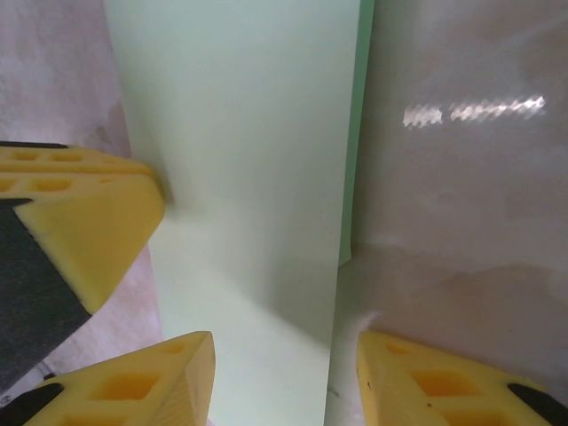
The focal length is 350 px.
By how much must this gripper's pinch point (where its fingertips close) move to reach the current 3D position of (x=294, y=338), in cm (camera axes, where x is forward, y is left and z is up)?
(1.7, -0.3, -0.3)

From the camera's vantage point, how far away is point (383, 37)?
0.07m

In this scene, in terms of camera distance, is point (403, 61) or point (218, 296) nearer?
point (403, 61)

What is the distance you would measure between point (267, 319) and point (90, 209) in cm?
6.3

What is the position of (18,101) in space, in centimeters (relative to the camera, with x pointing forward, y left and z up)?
(23.0, 17.7, 7.7)

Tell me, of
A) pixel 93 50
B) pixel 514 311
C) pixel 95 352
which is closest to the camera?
pixel 514 311

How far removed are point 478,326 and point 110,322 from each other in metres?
0.23

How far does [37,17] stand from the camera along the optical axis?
0.17 m

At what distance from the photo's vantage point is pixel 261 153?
0.10m

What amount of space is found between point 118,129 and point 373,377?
0.452 feet

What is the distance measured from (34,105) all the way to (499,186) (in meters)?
0.25

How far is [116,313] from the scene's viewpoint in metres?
0.22

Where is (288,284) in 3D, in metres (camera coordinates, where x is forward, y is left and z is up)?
(0.105, -0.001, -0.020)

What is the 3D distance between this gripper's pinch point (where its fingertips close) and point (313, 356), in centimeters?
1.7

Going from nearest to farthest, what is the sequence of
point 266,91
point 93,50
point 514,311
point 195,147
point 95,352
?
point 514,311, point 266,91, point 195,147, point 93,50, point 95,352

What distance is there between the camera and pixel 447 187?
6.9 centimetres

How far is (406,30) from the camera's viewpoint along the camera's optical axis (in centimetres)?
6.6

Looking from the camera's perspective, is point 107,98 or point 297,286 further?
point 107,98

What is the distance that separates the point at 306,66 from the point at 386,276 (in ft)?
0.17

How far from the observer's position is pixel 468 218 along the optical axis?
0.222ft

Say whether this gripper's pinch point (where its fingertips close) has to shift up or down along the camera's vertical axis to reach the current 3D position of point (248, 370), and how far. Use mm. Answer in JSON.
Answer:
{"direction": "down", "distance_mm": 24}

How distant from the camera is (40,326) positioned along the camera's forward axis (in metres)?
0.08

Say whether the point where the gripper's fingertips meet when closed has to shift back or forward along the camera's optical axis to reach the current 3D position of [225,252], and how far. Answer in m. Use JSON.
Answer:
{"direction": "forward", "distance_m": 0.028}

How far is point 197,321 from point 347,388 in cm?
7.3

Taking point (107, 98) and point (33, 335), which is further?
point (107, 98)

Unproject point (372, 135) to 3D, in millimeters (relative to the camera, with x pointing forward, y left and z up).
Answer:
(76, -19, 18)

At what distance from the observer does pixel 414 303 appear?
80mm
